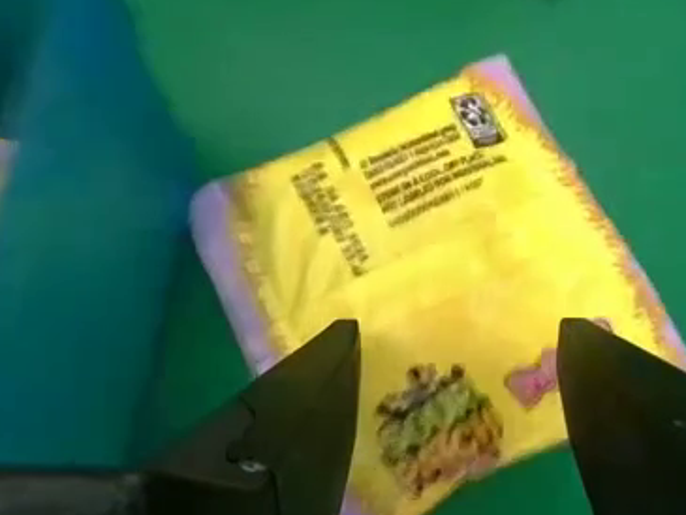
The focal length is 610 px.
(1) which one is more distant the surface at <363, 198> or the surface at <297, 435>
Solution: surface at <363, 198>
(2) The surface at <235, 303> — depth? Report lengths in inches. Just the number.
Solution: 5.0
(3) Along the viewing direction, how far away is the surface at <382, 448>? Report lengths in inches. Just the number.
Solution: 4.5
